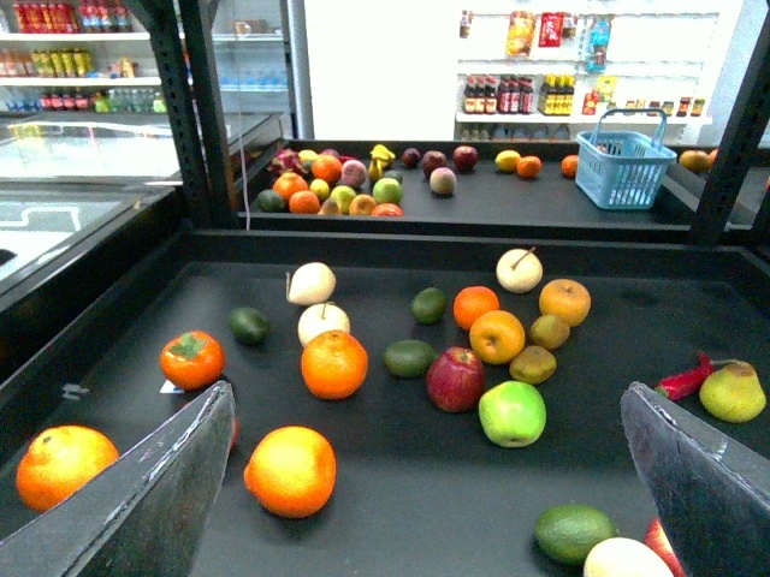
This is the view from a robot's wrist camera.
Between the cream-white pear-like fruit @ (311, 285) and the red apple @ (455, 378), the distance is 0.357 m.
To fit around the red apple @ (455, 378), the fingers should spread 0.081 m.
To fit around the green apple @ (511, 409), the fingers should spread 0.082 m.
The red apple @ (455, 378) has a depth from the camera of 0.647 m.
